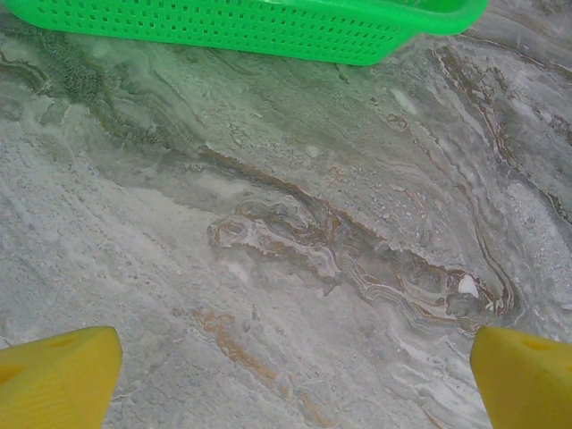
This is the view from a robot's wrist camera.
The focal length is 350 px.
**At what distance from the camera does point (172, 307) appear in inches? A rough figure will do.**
approximately 9 inches

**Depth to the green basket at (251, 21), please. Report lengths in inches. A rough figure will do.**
approximately 9 inches

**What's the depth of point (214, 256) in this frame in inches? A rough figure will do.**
approximately 10 inches

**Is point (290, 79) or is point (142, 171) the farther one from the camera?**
point (290, 79)

